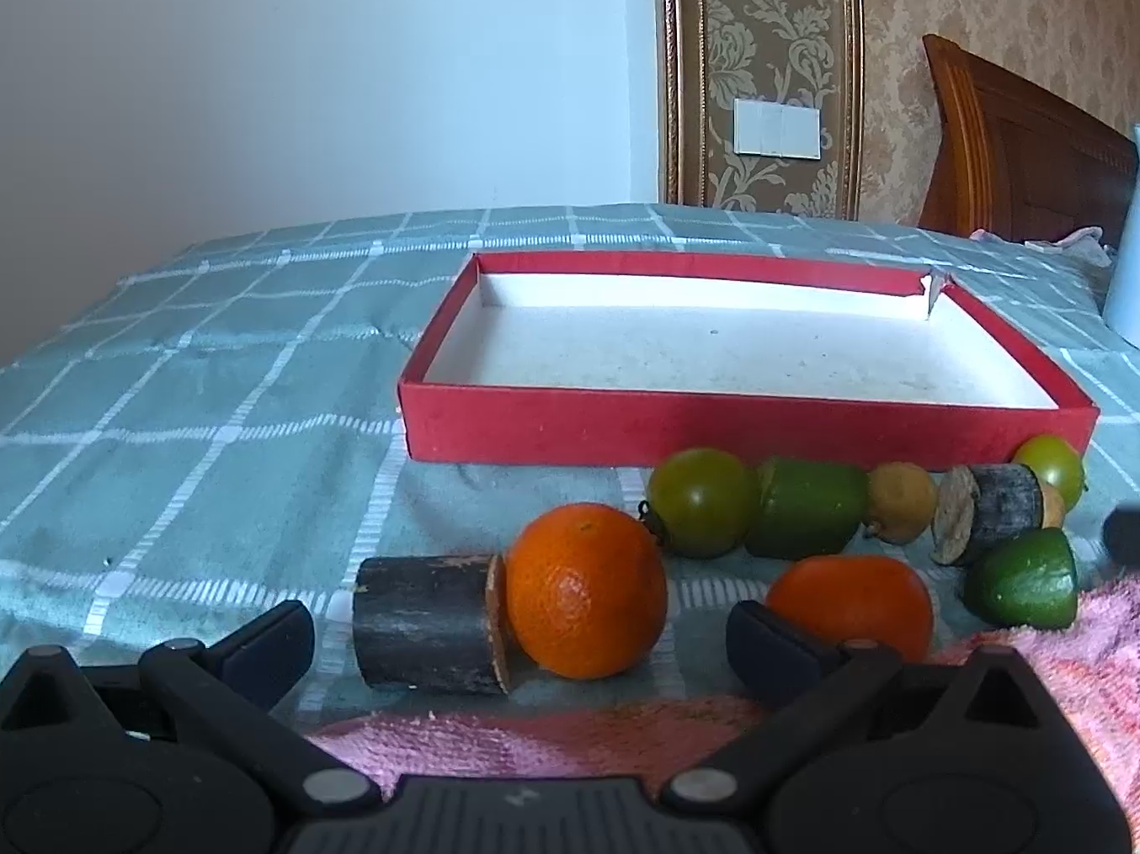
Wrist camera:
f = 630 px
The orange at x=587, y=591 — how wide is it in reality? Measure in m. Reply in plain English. Edge to edge, the orange at x=587, y=591 spans 0.039 m.
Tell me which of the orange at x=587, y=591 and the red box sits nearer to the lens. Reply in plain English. For the orange at x=587, y=591 versus the red box, closer to the camera is the orange.
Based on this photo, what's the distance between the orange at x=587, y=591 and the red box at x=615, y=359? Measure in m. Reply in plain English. The real-world distance between the orange at x=587, y=591 and the red box at x=615, y=359 is approximately 0.196 m.
